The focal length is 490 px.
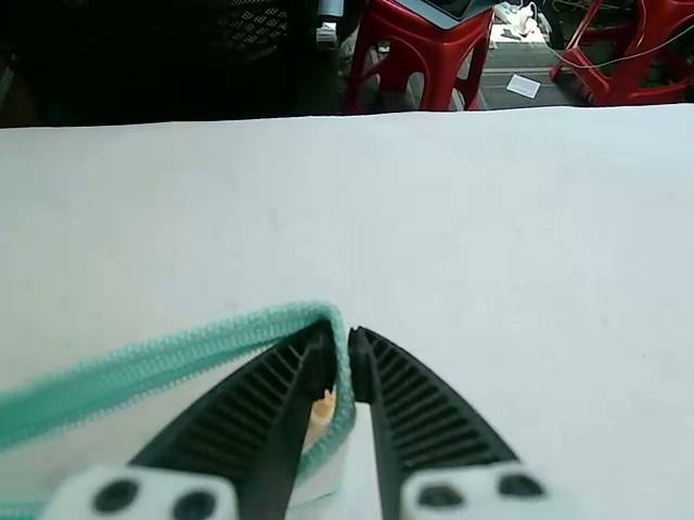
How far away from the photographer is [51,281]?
0.292 metres

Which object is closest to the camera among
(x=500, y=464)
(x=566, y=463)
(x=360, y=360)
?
(x=500, y=464)

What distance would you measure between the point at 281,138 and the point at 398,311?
0.148 m

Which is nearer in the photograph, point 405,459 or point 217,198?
point 405,459

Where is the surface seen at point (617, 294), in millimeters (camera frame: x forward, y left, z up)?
(319, -168, -22)

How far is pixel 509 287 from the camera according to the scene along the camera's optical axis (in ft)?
1.029

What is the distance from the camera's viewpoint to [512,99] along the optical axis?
1503 millimetres

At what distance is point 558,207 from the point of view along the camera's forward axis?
1.118ft

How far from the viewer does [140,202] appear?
31.7 cm

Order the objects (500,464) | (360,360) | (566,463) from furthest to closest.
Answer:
(566,463), (360,360), (500,464)

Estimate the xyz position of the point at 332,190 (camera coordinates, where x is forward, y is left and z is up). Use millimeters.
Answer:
(331, 18, 48)

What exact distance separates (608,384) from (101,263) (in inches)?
12.42

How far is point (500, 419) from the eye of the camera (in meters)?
0.282

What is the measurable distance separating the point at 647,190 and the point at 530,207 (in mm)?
92

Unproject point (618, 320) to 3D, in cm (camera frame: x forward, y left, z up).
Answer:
(31.2, -16.5, -3.8)

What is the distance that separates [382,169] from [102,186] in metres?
0.185

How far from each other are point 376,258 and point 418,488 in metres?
0.239

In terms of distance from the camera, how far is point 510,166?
351 mm

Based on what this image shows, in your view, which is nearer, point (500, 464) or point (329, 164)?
point (500, 464)

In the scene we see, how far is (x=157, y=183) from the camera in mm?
323

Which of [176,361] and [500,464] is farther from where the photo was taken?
[176,361]

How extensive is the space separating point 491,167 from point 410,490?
11.94 inches

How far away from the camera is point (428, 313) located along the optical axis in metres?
0.302
